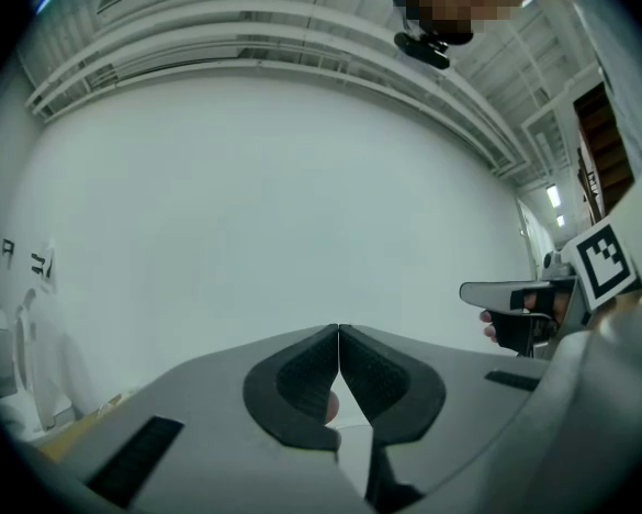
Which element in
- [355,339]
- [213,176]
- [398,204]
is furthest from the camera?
[398,204]

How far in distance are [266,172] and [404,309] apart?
831mm

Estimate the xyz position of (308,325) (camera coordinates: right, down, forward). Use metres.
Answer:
(-0.044, 0.243, 0.566)

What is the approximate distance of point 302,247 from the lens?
60.7cm

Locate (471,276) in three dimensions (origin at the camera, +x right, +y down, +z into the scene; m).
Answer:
(0.934, 0.135, 0.805)

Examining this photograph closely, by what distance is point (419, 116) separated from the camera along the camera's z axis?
103.6cm

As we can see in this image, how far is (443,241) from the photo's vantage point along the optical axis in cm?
79.0

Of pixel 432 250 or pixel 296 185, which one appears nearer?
pixel 296 185

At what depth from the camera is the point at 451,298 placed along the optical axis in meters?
0.737

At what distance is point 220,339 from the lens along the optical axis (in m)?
0.492

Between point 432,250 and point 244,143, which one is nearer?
point 244,143

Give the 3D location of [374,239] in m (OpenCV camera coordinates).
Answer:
(0.230, -0.072, 0.683)

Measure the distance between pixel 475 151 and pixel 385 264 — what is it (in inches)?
77.25

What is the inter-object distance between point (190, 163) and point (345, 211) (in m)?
0.718

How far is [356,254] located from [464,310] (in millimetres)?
772

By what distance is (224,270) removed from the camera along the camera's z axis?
1.753 ft

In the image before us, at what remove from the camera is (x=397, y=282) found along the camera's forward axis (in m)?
0.674

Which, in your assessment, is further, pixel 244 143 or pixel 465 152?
pixel 465 152

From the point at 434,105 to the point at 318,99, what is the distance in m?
1.093

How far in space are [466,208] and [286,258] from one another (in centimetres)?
127.8

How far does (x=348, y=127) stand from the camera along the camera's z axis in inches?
30.98

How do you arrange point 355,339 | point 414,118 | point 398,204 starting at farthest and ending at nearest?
point 414,118 → point 398,204 → point 355,339

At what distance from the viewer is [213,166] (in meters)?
0.582
